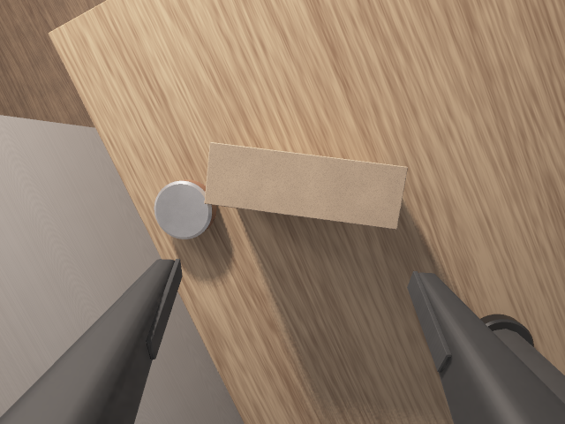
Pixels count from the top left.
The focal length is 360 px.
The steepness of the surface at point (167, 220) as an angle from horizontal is 0°.
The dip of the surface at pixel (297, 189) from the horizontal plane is 0°.
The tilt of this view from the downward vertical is 10°.
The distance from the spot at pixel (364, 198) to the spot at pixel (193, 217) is 25 cm.
